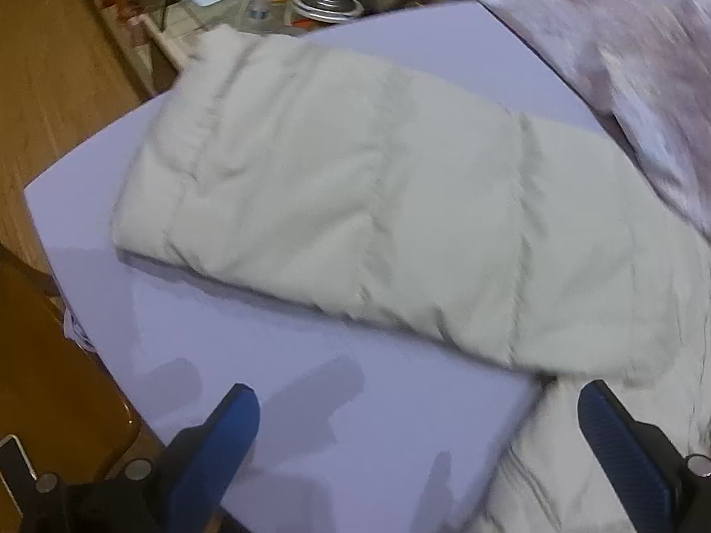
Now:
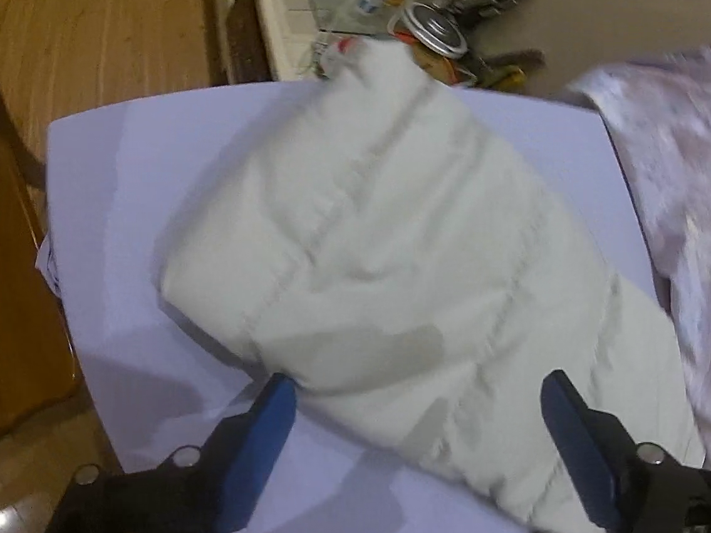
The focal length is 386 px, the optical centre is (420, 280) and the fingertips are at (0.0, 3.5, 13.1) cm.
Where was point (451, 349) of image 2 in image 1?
[333, 205]
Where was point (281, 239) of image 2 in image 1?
[172, 174]
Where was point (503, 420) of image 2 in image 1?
[410, 252]
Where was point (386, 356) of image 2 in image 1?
[272, 223]
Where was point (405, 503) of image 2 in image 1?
[358, 359]
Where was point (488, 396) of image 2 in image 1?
[386, 234]
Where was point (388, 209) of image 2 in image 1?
[237, 125]
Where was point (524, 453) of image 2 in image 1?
[453, 280]
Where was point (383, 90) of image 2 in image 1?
[217, 57]
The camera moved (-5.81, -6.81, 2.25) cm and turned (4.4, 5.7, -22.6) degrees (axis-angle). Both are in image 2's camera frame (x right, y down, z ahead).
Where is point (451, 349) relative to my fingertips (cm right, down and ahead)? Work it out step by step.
Match in image 1: (333, 205)
Lens distortion: small
With the camera's turn undone = (333, 205) rotated by (-4.4, -5.7, 22.6) degrees = (325, 198)
Parallax in y = 198 - 349 = -151 px
Pixels from centre = 198 - 280 = -82 px
Depth = (focal length * move down - pixels from centre * move ahead) / parallax = (386 * (-6.81) - (-82) * 2.25) / (-151) = (-2628.66 - (-184.5)) / (-151) = -2444.16 / (-151) = 16.2 cm
Right of the camera = (x - centre x) * depth / focal length = (451 - 420) * 16.2 / 386 = 1.3 cm
Down from the camera = (y - centre y) * depth / focal length = (349 - 280) * 16.2 / 386 = 2.9 cm
From the fingertips = (right, down, depth) - fingertips = (1.3, 2.9, 16.2) - (0.0, 3.5, 13.1) = (1.3, -0.6, 3.1) cm
Would closing now pinch that exact spot? no
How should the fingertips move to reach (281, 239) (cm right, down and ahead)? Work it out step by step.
Match in image 1: (172, 174)
Lens distortion: too large to triangulate
Estimated depth: about 11.9 cm
Right of the camera: about -4.5 cm
Down from the camera: about -1.3 cm
From the fingertips = (right, down, depth) - fingertips = (-4.5, -1.3, 11.9) - (0.0, 3.5, 13.1) = (-4.5, -4.8, -1.2) cm
Would closing now pinch that exact spot? no
